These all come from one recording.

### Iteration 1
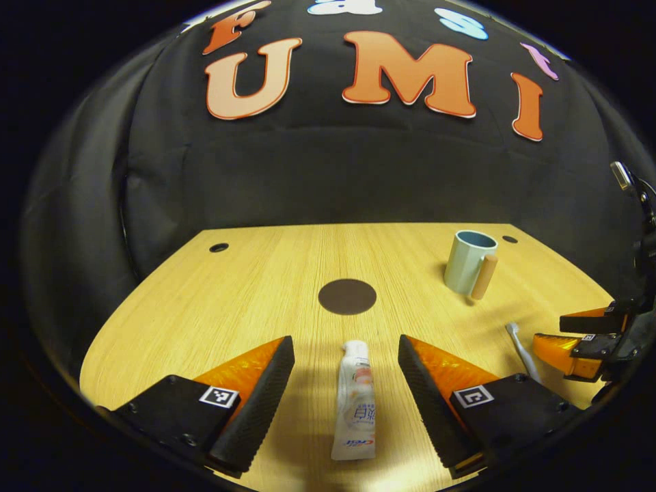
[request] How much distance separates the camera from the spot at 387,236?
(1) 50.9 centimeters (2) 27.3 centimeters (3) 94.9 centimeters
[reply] (1)

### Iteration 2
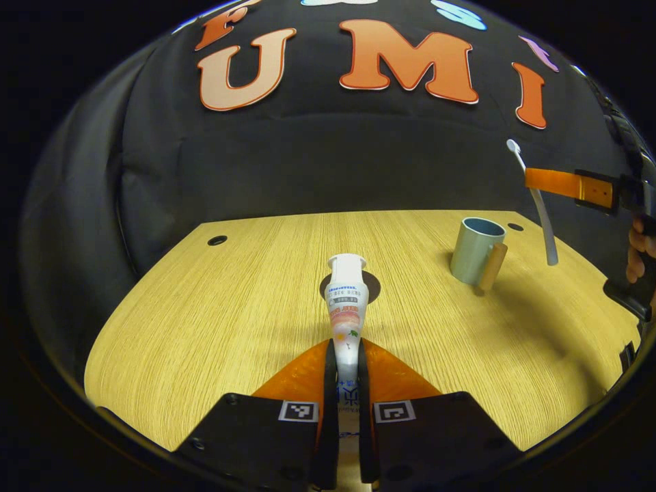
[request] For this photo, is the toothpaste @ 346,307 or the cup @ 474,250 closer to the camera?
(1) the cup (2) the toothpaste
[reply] (2)
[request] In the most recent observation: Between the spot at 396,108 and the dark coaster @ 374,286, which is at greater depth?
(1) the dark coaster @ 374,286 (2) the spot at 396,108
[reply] (2)
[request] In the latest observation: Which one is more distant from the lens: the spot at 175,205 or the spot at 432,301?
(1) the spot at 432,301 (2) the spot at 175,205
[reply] (2)
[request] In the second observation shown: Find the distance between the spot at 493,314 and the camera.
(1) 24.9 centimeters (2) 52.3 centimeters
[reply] (1)
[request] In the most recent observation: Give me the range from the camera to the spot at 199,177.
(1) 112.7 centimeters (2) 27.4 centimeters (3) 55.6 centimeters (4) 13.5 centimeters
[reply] (3)
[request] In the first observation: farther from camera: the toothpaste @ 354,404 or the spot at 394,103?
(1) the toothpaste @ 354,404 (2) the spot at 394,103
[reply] (2)
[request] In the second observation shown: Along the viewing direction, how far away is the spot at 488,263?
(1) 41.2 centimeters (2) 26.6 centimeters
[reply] (2)
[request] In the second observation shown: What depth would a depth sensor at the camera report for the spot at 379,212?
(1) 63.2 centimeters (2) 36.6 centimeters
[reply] (1)
